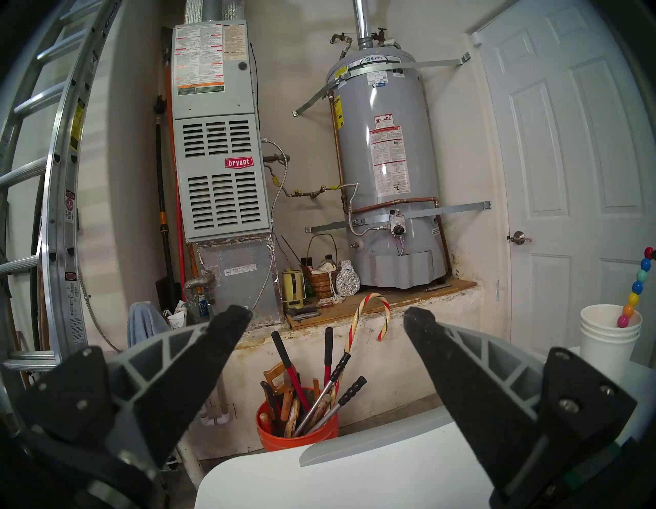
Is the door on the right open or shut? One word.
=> Shut
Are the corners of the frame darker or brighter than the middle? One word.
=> Darker
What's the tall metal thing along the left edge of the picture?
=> A ladder
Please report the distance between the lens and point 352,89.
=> 138.4 cm
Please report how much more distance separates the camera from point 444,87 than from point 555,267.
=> 40.1 cm
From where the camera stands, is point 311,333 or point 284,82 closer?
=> point 311,333
